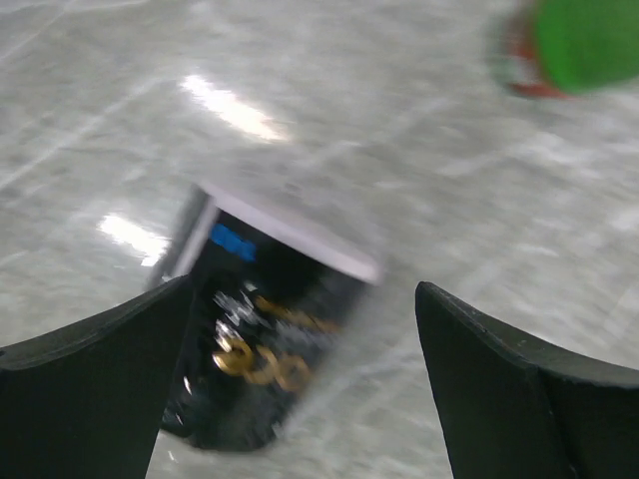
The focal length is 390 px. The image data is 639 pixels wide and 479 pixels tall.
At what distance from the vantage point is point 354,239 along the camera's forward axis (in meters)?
0.259

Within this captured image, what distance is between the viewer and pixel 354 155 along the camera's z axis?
9.77 inches

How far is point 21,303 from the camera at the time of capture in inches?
9.30

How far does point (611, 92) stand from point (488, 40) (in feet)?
0.324

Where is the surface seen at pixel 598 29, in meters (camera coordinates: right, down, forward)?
(0.126, -0.096, 0.174)

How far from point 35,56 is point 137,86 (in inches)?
2.10

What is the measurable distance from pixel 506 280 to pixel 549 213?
0.187ft

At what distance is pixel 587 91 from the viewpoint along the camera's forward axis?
20.7cm

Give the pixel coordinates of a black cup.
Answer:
(260, 340)

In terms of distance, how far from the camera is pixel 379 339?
0.909ft

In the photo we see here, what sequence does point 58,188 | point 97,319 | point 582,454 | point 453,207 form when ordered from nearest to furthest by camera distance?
1. point 582,454
2. point 97,319
3. point 58,188
4. point 453,207

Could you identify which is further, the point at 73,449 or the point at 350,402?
the point at 350,402

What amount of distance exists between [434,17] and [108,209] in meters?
0.230

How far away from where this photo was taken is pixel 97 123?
22.2 cm

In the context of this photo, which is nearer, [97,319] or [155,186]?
[97,319]

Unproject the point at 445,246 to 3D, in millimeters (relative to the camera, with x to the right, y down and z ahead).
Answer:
(88, 3, 270)

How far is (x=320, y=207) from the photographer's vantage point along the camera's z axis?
25.1 centimetres

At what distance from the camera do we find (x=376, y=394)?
0.938 feet
